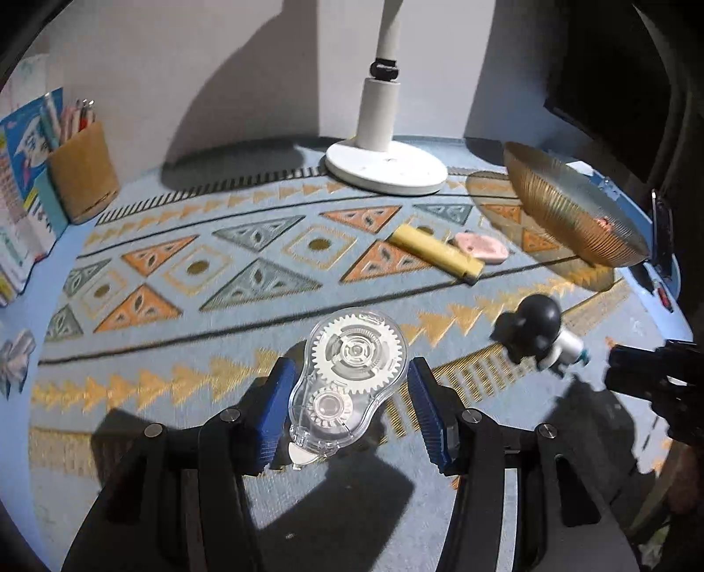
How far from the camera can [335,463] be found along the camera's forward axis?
112mm

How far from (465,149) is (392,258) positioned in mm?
366

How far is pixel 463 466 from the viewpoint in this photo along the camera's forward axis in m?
0.061

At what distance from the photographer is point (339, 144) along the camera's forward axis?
0.325 meters

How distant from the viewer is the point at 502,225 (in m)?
0.268

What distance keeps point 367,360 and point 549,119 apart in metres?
0.688

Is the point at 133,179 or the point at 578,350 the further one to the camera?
the point at 133,179

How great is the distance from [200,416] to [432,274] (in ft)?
0.605

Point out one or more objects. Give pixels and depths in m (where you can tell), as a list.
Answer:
- yellow bar [435,255]: 0.204 m
- clear tape dispenser [347,378]

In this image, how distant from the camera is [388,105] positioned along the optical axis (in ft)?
0.894

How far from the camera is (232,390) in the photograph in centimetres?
13.1

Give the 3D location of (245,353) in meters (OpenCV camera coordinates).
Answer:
(-0.060, 0.034, 0.146)

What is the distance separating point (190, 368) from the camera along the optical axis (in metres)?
0.134

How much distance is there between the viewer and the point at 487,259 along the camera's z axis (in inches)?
8.32

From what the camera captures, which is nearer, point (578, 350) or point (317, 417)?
point (317, 417)

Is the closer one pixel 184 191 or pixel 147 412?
pixel 147 412

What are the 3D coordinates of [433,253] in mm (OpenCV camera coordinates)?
(67, -32, 205)

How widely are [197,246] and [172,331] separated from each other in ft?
0.277
